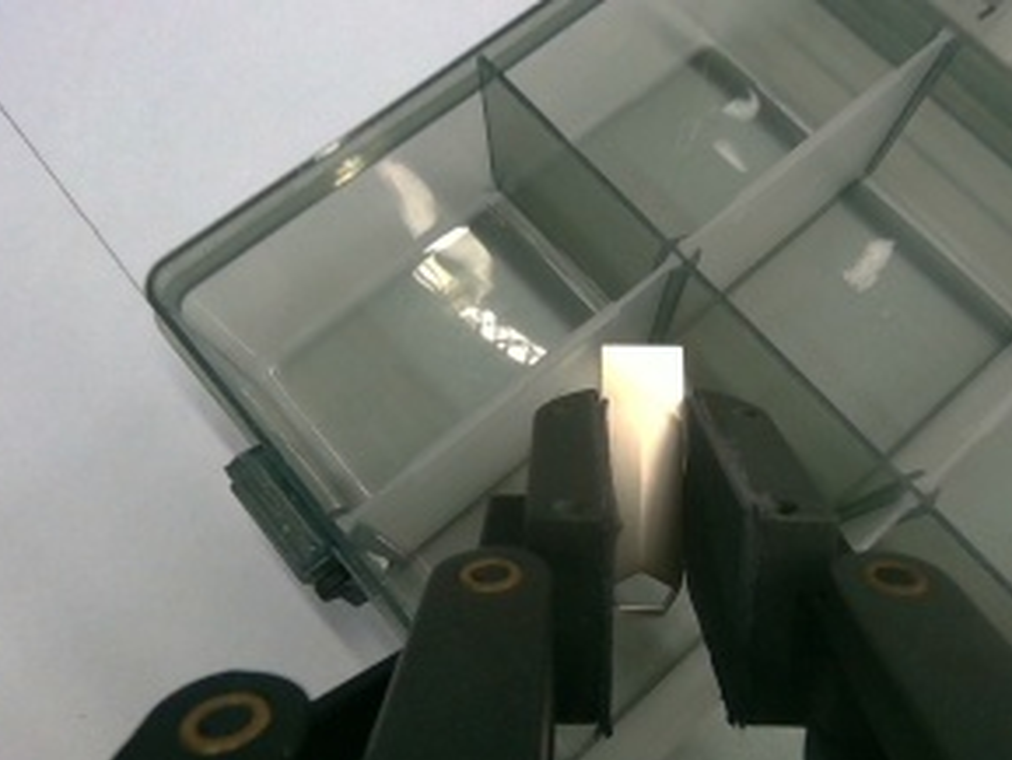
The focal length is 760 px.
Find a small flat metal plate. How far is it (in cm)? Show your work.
Location: (642, 439)
Opposite edges: (644, 344), (644, 572)
Span in the image = 572 - 344 = 228 px
Actual span ~ 2.8 cm
Depth = focal length * actual span / span in the image = 760 * 2.8 / 228 = 9.3 cm
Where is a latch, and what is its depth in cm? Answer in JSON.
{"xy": [288, 523], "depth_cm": 11.3}
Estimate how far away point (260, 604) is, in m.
0.139
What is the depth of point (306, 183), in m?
0.119
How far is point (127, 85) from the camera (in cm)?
16.9
